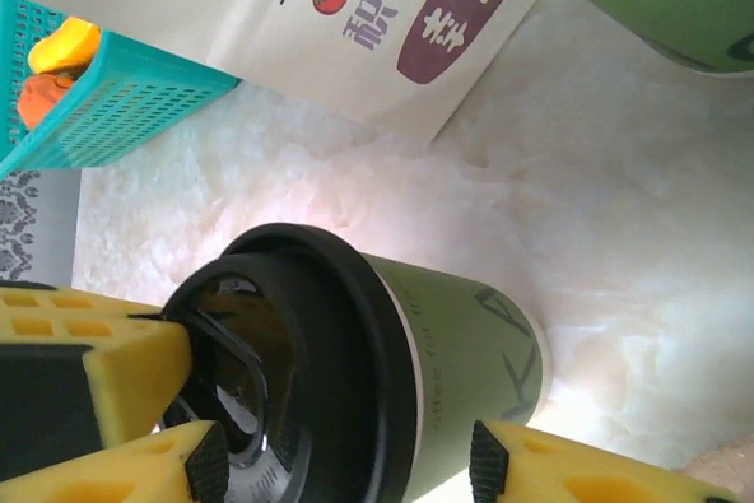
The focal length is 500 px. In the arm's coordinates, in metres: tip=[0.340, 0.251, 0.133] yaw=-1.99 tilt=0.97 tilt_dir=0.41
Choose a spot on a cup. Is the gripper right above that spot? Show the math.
Cup: pixel (348, 366)
Spot straight below the gripper: (408, 432)
Error right in the image ≈ -0.011 m
Error up in the image ≈ 0.013 m
Image right, in the arm's axes = (cos(yaw), sin(yaw)) = (cos(-1.99), sin(-1.99)) = (-0.407, -0.913)
Image up, in the arm's axes = (-sin(yaw), cos(yaw)) = (0.913, -0.407)
Move = error right × image right + error up × image up = -0.011 × (-0.407, -0.913) + 0.013 × (0.913, -0.407) = (0.016, 0.005) m
New position = tip + move = (0.340, 0.251) + (0.016, 0.005) = (0.356, 0.256) m
Distance to move = √(0.016² + 0.005²) = 0.017 m
Lined up (within 0.02 m)? 0.017 < 0.02, so yes
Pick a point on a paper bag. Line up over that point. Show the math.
Paper bag: pixel (378, 33)
Spot straight below the gripper: (408, 432)
Error right in the image ≈ -0.043 m
Error up in the image ≈ 0.125 m
Image right, in the arm's axes = (cos(yaw), sin(yaw)) = (cos(-1.99), sin(-1.99)) = (-0.407, -0.913)
Image up, in the arm's axes = (-sin(yaw), cos(yaw)) = (0.913, -0.407)
Move = error right × image right + error up × image up = -0.043 × (-0.407, -0.913) + 0.125 × (0.913, -0.407) = (0.132, -0.012) m
New position = tip + move = (0.340, 0.251) + (0.132, -0.012) = (0.472, 0.239) m
Distance to move = √(0.132² + (-0.012)²) = 0.133 m
Lined up already (within 0.02 m)? 0.133 ≥ 0.02, so no
